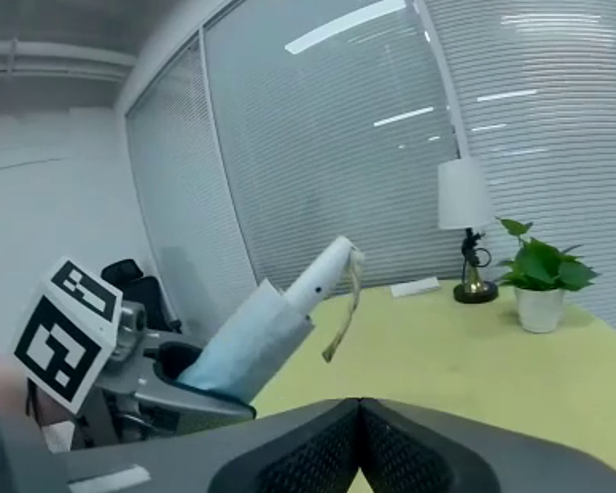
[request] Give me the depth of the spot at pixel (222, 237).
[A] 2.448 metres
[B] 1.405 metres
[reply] [B] 1.405 metres
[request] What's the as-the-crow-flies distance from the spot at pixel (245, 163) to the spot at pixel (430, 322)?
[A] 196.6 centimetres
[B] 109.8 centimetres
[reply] [B] 109.8 centimetres
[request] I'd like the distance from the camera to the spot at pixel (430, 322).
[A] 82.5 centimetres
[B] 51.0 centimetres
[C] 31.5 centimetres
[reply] [B] 51.0 centimetres
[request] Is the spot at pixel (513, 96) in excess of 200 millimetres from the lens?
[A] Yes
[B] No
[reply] [A] Yes
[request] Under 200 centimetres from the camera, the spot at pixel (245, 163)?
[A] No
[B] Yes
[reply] [B] Yes
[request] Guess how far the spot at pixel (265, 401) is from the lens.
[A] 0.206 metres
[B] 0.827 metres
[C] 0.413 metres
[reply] [C] 0.413 metres
